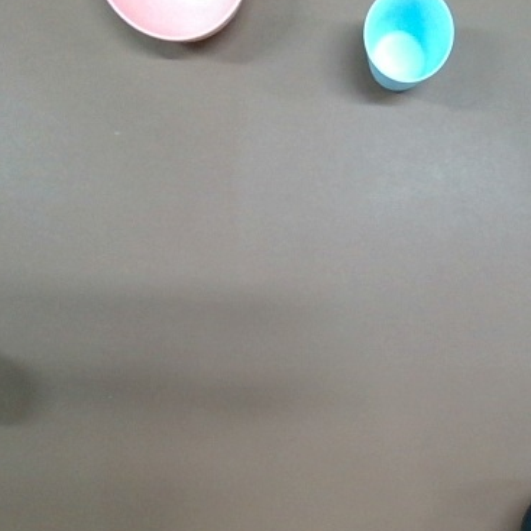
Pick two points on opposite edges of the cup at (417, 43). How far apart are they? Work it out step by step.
True span ≈ 8.0 cm
Edge pixels: (365, 43), (452, 43)
Apparent span = 452 - 365 = 87 px
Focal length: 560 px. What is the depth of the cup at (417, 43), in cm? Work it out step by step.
Depth = focal length · true span / apparent span = 560 · 8.0 / 87 = 51.5 cm
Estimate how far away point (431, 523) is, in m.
0.652
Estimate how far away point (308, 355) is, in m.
0.606
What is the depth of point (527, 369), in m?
0.618
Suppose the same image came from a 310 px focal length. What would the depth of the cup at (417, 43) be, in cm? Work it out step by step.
Depth = focal length · true span / apparent span = 310 · 8.0 / 87 = 28.5 cm
